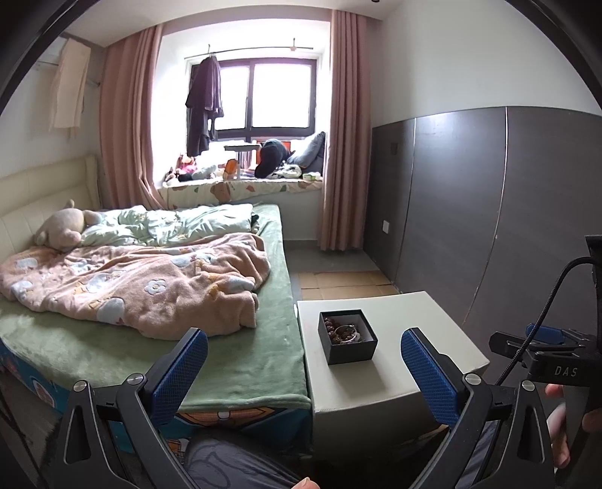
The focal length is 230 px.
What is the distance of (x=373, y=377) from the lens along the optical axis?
414 millimetres

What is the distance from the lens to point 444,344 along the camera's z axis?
0.482 metres

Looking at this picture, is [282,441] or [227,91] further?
[227,91]

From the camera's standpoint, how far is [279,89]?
7.656 ft

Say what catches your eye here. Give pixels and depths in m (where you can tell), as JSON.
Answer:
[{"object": "desk", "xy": [390, 351], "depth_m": 0.483}, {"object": "bed", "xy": [241, 361], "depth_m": 0.449}, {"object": "box", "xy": [347, 341], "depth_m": 0.474}, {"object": "quilt", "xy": [169, 222], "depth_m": 1.114}, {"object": "blanket", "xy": [143, 278], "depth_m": 0.574}, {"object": "plush toy", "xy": [62, 228]}]

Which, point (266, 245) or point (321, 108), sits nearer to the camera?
point (266, 245)

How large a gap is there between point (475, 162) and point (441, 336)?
2.591ft

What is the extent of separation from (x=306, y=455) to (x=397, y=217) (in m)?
1.521

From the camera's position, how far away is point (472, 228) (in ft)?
2.712

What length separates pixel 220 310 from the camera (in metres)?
0.506

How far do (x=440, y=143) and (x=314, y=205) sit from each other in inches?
49.62

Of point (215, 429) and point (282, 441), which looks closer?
point (215, 429)

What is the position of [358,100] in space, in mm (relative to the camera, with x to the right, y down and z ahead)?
(473, -1364, 1585)

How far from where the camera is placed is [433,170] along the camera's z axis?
1.073 m

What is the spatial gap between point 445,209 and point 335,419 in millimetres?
1101

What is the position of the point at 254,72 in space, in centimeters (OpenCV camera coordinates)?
(-60.9, -241.3, 217.1)

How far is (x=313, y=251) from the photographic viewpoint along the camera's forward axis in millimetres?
2170

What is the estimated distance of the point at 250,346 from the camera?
49.1cm
